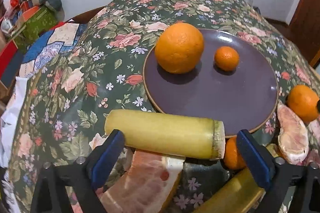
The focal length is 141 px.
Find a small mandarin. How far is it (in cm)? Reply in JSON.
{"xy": [227, 58], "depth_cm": 18.5}
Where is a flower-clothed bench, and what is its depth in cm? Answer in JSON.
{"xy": [65, 86], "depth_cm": 16.2}
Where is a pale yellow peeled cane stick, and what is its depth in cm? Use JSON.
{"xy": [165, 134], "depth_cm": 10.6}
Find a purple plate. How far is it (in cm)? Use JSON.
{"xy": [203, 104], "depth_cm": 16.9}
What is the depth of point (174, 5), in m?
0.358
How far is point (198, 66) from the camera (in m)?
0.206
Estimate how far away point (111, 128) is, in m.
0.116
